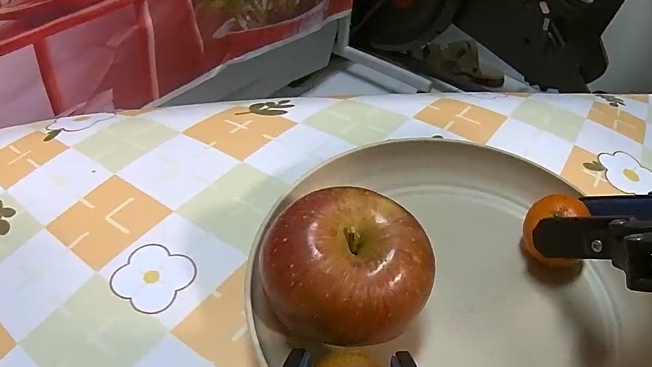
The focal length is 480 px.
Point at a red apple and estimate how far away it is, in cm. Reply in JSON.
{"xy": [344, 261], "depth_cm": 16.5}
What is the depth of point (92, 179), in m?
0.263
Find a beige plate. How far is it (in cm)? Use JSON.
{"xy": [509, 328], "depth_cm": 21.4}
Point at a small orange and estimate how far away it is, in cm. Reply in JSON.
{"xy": [558, 204], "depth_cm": 22.8}
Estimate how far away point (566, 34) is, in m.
0.948
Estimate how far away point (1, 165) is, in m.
0.267
